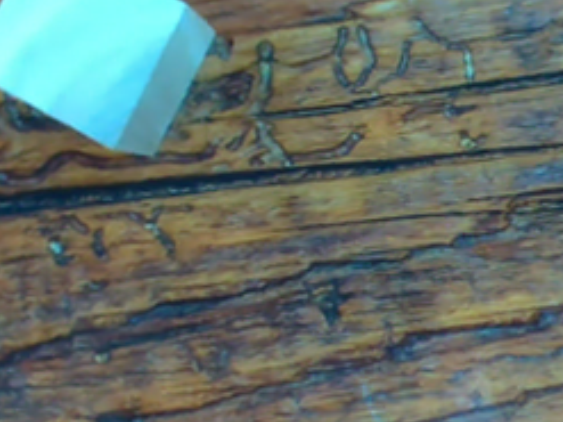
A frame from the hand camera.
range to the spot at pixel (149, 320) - 44.7 centimeters
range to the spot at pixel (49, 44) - 39.0 centimeters
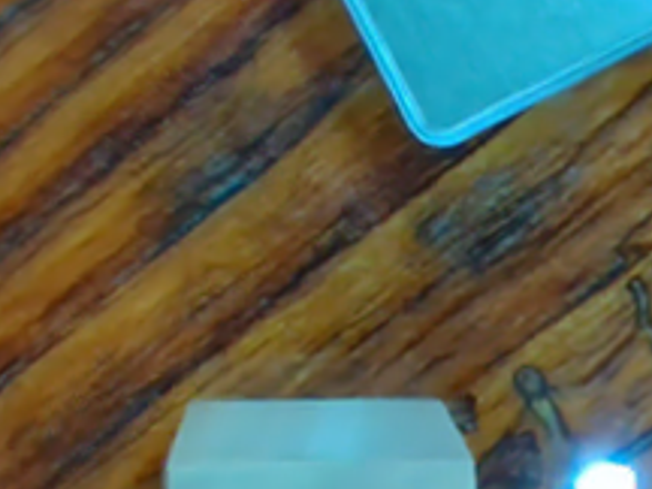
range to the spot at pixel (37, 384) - 31.7 centimeters
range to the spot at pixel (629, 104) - 31.6 centimeters
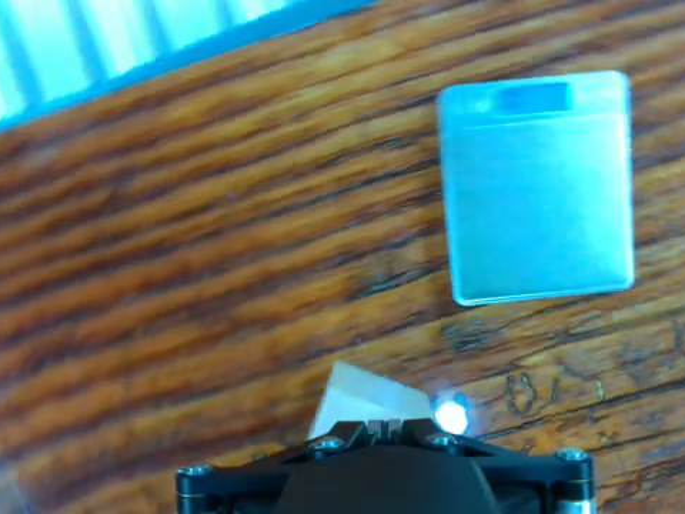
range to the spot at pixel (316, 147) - 38.1 centimeters
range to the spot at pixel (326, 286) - 38.7 centimeters
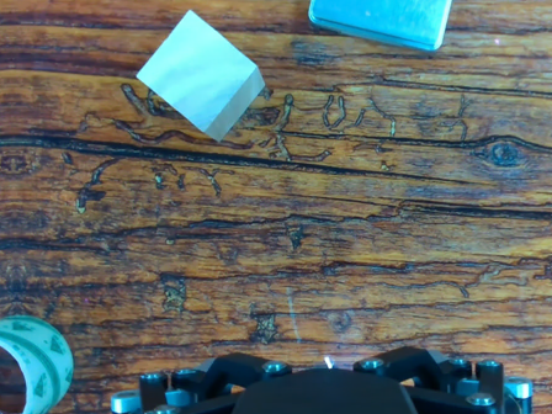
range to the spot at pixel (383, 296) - 44.0 centimeters
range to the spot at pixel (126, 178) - 45.4 centimeters
